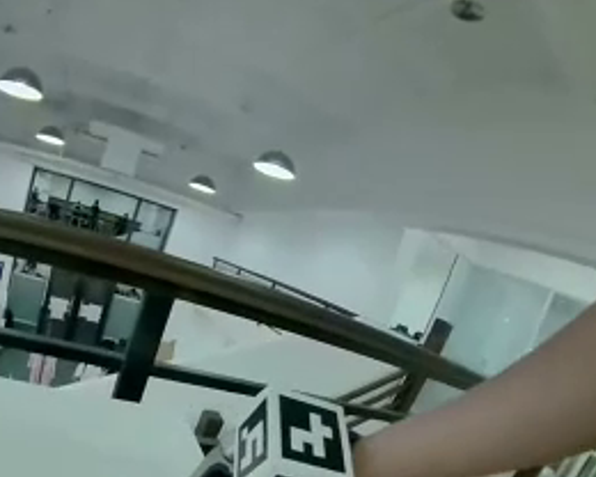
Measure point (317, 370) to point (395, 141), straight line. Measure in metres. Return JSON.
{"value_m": 2.89}

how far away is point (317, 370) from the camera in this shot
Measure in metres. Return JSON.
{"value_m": 2.65}

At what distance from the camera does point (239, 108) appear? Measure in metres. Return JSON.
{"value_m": 4.90}

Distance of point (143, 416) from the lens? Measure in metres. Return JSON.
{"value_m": 0.45}

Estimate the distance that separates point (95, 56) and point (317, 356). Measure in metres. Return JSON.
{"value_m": 4.41}

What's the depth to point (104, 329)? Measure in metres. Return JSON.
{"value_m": 6.64}

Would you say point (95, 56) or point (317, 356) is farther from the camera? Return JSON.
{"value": "point (95, 56)"}

